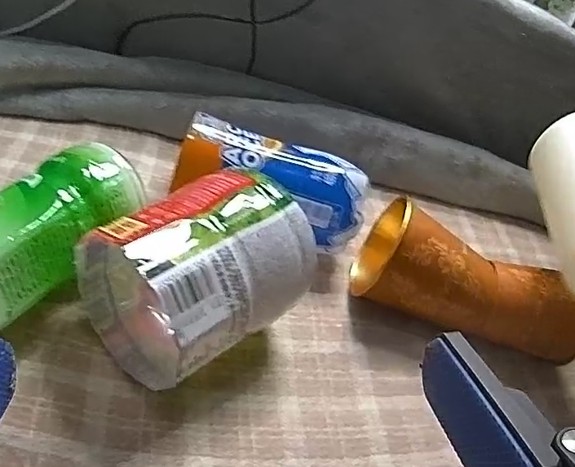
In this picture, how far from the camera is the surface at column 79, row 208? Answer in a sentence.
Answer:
It's roughly 8.8 in from the lens.
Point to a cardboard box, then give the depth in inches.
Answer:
I can't spot any cardboard box.
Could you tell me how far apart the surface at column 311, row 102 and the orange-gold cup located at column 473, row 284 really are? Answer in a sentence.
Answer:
The distance is about 8.2 in.
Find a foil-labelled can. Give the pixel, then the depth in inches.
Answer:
column 204, row 279, 7.8 in
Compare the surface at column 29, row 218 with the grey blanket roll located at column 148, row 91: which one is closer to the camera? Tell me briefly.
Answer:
The surface at column 29, row 218, it seems.
